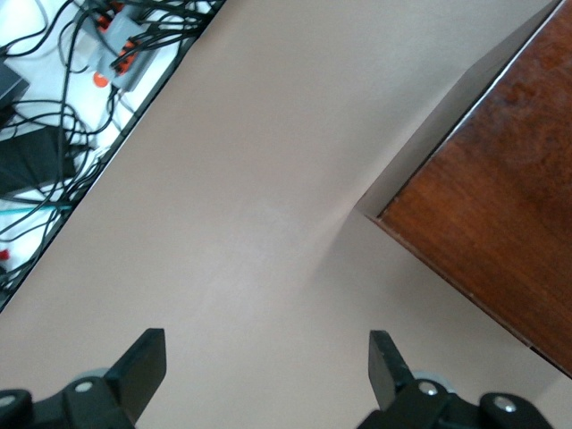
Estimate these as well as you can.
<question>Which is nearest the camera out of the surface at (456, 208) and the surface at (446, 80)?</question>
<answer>the surface at (456, 208)</answer>
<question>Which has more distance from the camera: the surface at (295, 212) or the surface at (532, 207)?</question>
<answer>the surface at (295, 212)</answer>
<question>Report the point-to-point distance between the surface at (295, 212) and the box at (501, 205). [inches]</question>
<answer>11.6in</answer>
